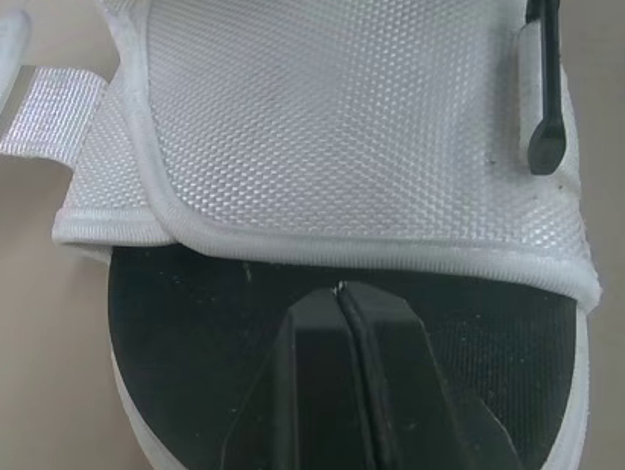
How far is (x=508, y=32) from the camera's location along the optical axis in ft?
0.40

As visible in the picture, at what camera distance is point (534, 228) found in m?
0.10

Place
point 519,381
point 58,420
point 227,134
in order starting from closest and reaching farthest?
point 519,381 < point 227,134 < point 58,420

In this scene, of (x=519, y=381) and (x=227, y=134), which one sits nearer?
(x=519, y=381)

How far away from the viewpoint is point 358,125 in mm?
116

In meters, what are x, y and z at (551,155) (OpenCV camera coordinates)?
(0.040, -0.013, 0.104)

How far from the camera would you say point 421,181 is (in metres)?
0.11

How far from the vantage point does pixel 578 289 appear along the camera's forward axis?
0.344 feet

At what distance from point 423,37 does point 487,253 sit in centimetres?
4.8

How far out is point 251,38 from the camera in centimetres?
13.6

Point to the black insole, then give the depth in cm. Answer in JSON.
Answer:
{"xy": [198, 332], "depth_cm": 11.6}

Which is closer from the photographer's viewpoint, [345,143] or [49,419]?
[345,143]

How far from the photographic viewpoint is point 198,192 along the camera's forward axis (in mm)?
119

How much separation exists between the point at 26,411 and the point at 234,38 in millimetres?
113

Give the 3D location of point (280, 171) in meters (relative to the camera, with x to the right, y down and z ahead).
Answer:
(-0.006, -0.012, 0.116)

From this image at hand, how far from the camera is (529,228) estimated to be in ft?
0.34

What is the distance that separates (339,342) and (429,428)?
1.4cm
